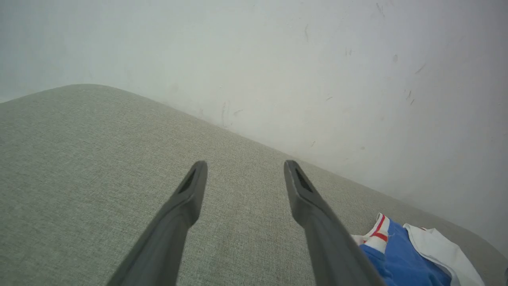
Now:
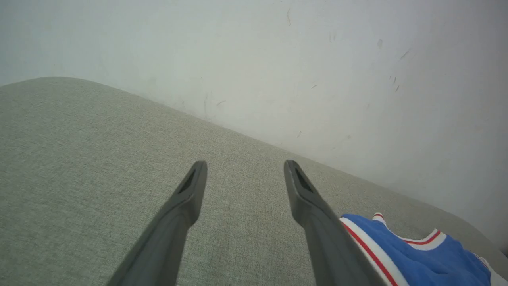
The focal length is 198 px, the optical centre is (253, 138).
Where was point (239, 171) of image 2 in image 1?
[257, 179]
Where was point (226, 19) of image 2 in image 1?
[246, 33]
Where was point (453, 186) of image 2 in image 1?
[469, 202]
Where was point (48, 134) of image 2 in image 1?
[87, 138]
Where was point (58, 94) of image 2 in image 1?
[93, 101]
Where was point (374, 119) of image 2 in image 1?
[388, 132]
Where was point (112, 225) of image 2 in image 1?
[148, 224]
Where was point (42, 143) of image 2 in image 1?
[83, 147]
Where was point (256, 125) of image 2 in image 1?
[271, 134]
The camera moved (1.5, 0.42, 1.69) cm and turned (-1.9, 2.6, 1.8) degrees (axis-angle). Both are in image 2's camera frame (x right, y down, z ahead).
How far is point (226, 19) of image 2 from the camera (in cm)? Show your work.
Match in image 1: (246, 33)
Lens distortion: small
With the camera's turn undone = (246, 33) rotated by (1.9, -2.6, -1.8) degrees = (233, 25)
Shift in x = 233 - 226 = 7 px, too small to triangulate
Depth ~ 41.2 cm
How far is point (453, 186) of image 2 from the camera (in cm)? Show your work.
Match in image 1: (469, 202)
Lens distortion: too large to triangulate
Depth ~ 57.3 cm
